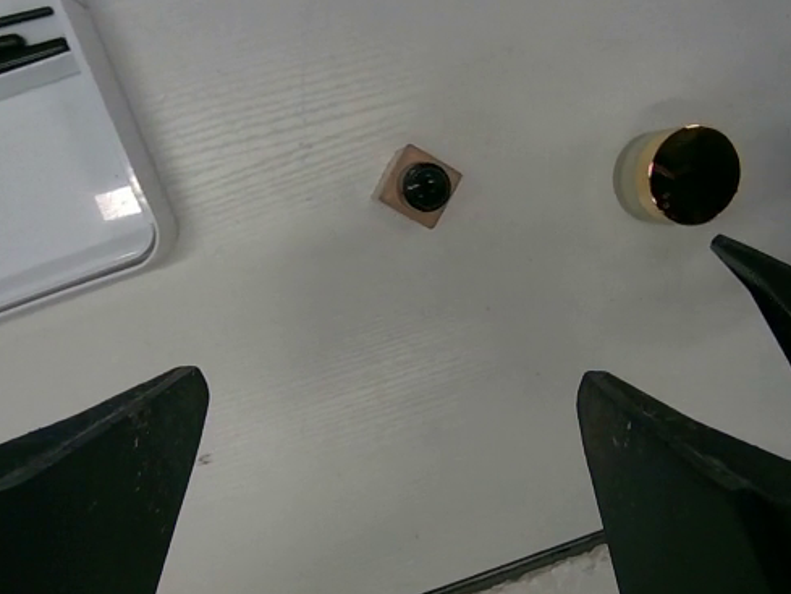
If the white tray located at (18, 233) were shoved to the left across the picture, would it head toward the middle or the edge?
the edge
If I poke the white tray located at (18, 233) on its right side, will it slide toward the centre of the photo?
no
